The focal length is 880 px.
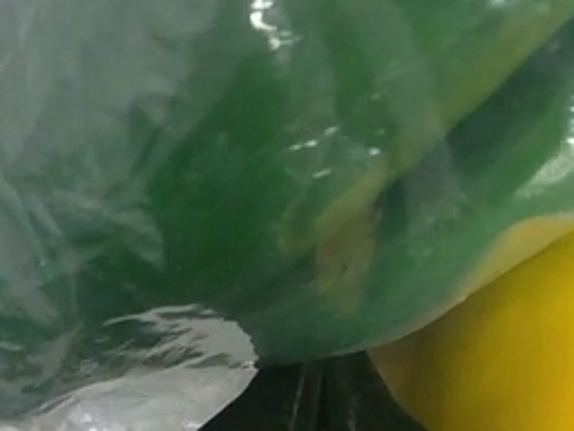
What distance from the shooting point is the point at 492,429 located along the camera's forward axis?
0.12 metres

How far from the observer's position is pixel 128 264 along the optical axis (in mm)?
98

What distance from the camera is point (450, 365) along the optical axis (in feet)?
0.40

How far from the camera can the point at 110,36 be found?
9.2 centimetres

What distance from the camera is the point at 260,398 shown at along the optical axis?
0.11 metres

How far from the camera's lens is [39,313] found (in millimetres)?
101

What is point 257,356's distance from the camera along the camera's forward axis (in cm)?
11.3

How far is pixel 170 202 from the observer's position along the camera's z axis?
0.10 meters

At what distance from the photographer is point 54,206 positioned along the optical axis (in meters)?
0.10
